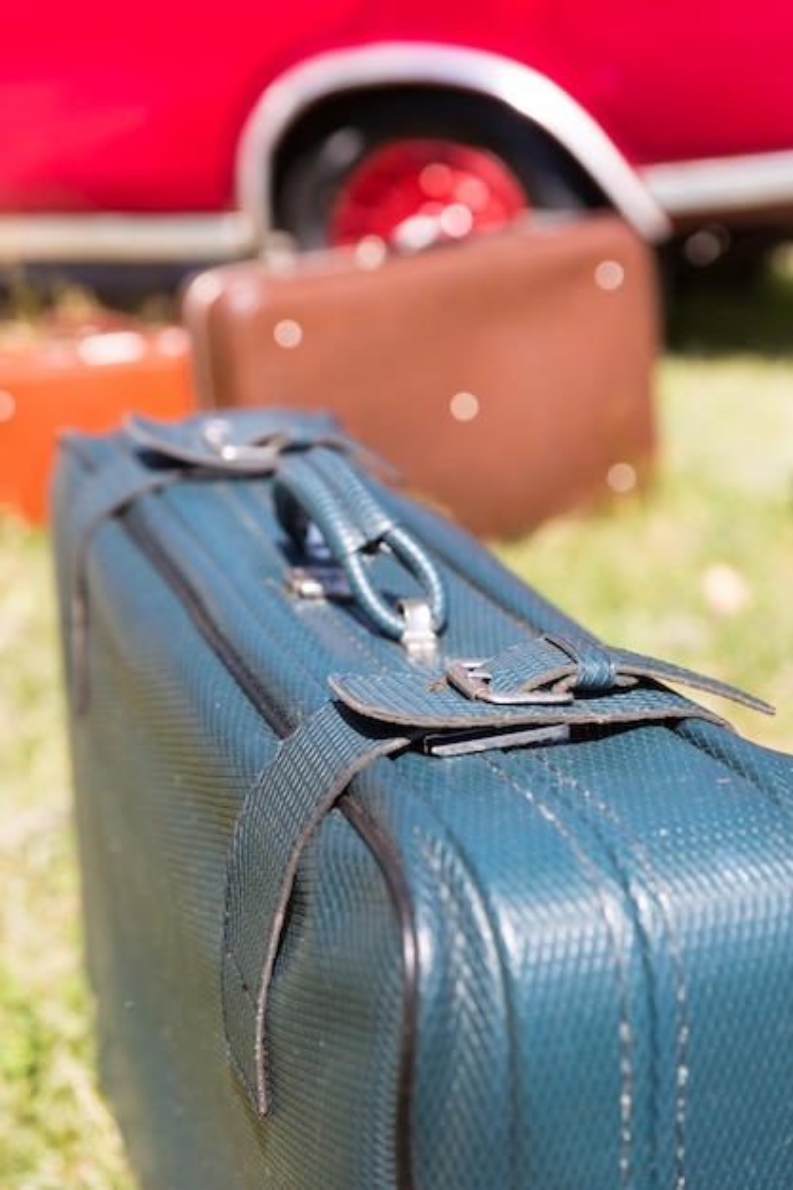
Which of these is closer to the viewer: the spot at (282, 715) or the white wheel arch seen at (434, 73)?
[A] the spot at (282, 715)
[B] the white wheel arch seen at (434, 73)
A
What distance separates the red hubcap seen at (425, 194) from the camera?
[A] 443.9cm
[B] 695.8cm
A
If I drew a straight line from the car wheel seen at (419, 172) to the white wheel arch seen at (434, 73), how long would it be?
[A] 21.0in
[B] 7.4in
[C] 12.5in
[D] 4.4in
B
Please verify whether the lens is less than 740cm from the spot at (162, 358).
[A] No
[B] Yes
B
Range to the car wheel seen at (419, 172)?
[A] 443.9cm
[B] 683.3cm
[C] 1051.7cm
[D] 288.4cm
A
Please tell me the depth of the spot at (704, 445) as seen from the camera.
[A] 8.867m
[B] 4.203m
B
